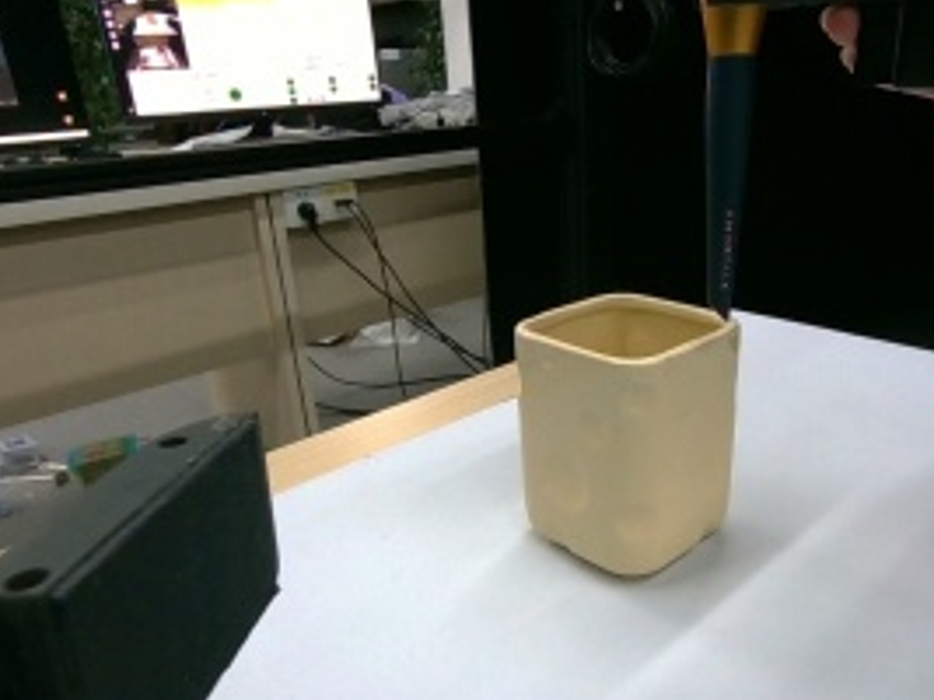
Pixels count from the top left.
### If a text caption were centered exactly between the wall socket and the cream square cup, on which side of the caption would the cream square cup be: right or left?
Right.

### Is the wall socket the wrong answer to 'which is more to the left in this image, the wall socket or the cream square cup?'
No.

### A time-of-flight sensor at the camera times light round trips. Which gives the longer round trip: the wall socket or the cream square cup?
The wall socket.

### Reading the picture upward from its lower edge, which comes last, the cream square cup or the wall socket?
The wall socket.

